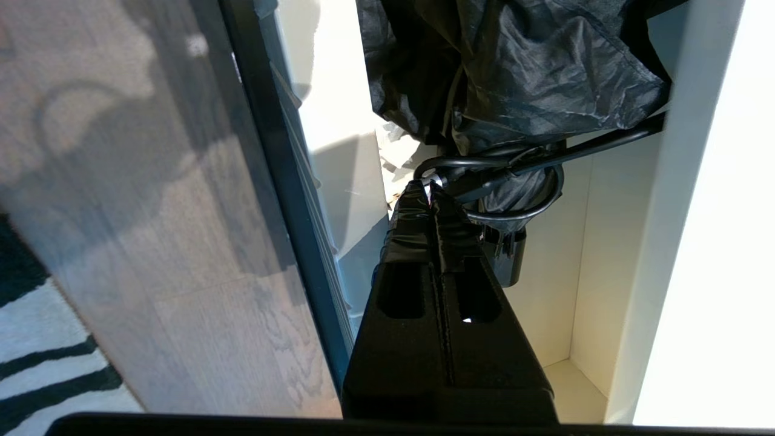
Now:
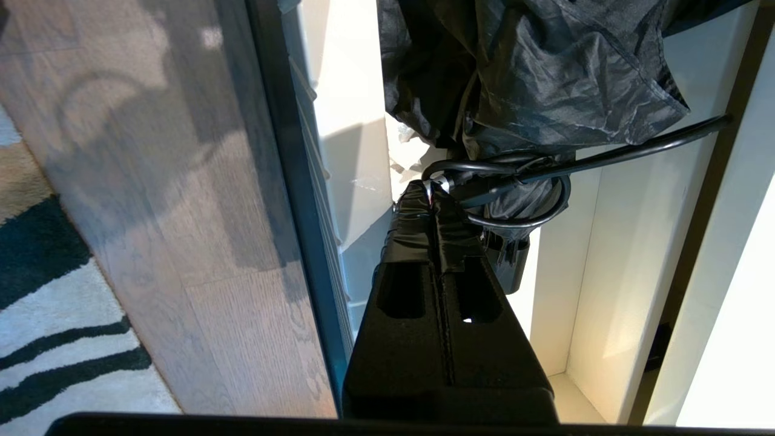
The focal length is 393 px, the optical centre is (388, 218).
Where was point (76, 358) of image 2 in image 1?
[41, 383]
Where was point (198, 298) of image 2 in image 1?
[167, 312]
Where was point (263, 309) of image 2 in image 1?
[237, 319]
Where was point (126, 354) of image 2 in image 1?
[94, 375]
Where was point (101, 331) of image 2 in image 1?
[65, 353]
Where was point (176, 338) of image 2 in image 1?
[147, 355]
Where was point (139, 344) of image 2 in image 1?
[108, 363]
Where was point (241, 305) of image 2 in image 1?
[214, 316]
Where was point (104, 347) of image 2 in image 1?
[70, 369]
